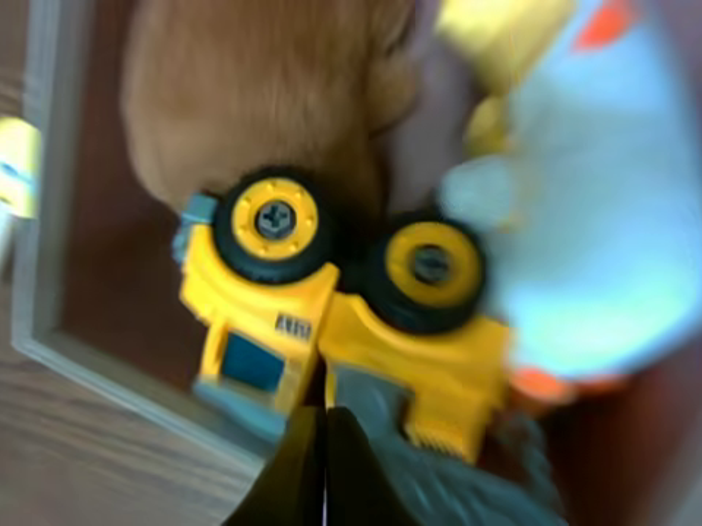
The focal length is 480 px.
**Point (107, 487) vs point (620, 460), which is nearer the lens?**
Point (620, 460).

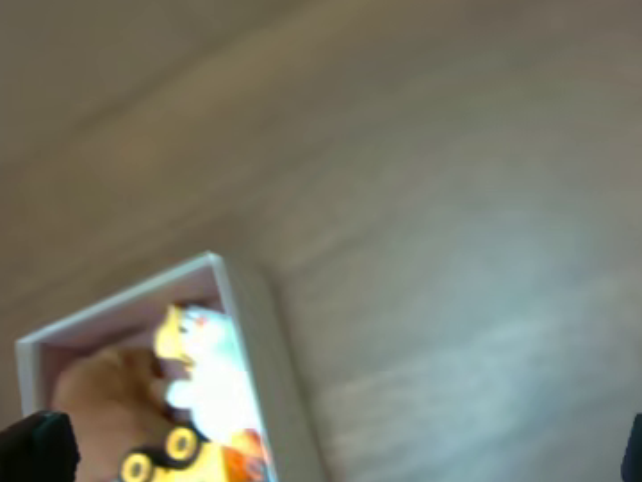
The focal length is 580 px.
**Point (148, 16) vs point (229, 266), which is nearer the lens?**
Point (229, 266).

